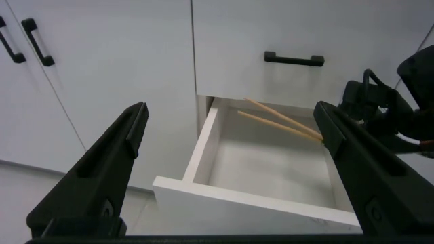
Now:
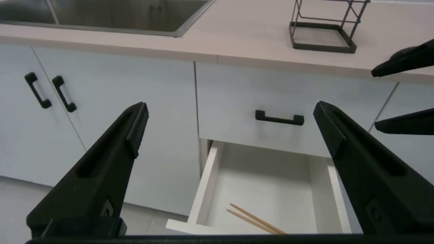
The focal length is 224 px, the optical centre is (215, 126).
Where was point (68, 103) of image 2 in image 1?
[44, 56]
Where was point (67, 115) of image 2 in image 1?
[44, 73]
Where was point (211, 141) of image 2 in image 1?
[211, 99]
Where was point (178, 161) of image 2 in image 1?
[172, 127]
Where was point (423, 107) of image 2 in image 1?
out of view
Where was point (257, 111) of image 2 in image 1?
[266, 52]
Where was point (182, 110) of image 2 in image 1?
[176, 56]
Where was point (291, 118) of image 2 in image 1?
[309, 58]
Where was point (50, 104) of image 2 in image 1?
[24, 59]
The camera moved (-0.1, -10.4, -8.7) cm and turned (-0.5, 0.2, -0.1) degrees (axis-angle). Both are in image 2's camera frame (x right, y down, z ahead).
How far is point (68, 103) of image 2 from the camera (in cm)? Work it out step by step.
Match in image 1: (44, 56)
Lens distortion: small
Without the rotation = (44, 56) rotated by (0.5, -0.2, 0.1) degrees = (42, 53)
Parallax in y = 53 - 103 = -50 px
Pixels from centre = 53 - 126 = -73 px
Depth = (focal length * move down - pixels from centre * move ahead) / parallax = (224 * (-10.4) - (-73) * (-8.7)) / (-50) = (-2329.6 - 635.1) / (-50) = -2964.7 / (-50) = 59.3 cm
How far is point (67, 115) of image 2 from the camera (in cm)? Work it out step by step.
Match in image 1: (44, 73)
Lens distortion: small
Without the rotation = (44, 73) rotated by (0.5, -0.2, 0.1) degrees = (42, 70)
Parallax in y = 70 - 115 = -45 px
Pixels from centre = 70 - 126 = -56 px
Depth = (focal length * move down - pixels from centre * move ahead) / parallax = (224 * (-10.4) - (-56) * (-8.7)) / (-45) = (-2329.6 - 487.2) / (-45) = -2816.8 / (-45) = 62.6 cm
